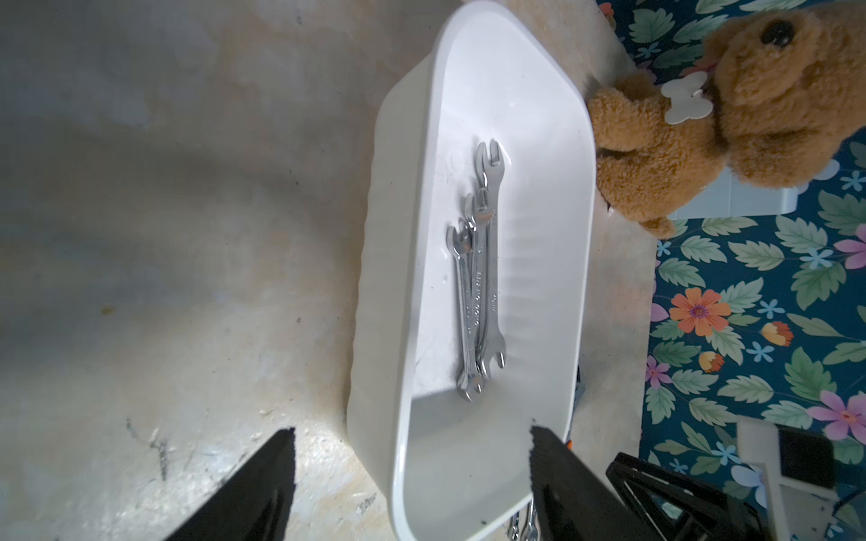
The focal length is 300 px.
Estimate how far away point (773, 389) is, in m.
0.52
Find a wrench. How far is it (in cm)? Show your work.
Pixel: (470, 382)
Opposite edges: (459, 230), (471, 401)
Size in pixels = sqrt((471 - 459)^2 + (401 - 230)^2) = 171 px
Actual size: about 12.2 cm
Distance from the camera = focal length * actual size / size in pixels = 300 * 12.2 / 171 = 21.4 cm
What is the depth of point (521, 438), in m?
0.21
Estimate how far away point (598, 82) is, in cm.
36.9
